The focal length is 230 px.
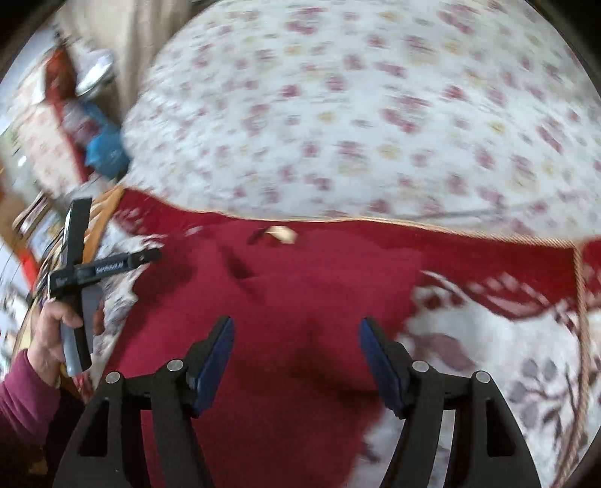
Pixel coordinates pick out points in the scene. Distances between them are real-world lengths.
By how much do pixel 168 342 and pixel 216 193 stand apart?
0.33m

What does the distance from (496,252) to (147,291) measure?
0.51 metres

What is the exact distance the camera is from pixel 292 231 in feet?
1.13

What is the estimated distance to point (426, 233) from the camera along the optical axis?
0.936 ft

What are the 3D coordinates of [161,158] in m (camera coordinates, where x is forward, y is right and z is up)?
(0.521, -0.379, 0.278)

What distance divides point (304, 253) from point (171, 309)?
0.615 ft

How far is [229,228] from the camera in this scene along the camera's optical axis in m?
0.38

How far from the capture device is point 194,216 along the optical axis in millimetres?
499

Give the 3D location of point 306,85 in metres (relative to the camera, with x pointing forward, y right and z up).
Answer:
(0.293, 0.015, 0.275)

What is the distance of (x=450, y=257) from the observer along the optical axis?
9.79 inches

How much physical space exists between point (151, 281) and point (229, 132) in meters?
0.32

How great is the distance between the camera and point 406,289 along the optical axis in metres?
0.21

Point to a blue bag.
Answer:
(105,149)

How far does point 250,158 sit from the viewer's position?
1.270 ft

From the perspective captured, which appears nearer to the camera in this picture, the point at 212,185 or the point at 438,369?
the point at 438,369

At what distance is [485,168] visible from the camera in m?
0.21

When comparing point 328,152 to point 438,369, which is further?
point 328,152

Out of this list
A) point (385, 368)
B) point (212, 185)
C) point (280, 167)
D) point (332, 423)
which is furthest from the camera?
point (212, 185)
